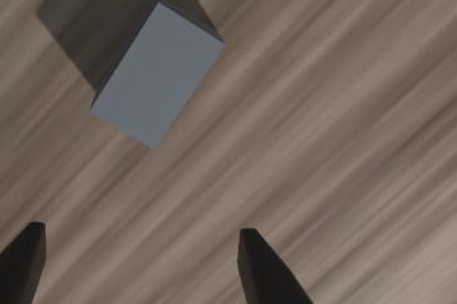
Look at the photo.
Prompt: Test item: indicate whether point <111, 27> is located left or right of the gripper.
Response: left

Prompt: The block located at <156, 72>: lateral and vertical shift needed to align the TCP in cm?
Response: right by 0.3 and up by 2.2

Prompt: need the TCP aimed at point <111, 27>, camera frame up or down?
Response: up

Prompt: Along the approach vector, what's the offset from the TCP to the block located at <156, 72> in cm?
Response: 5.7

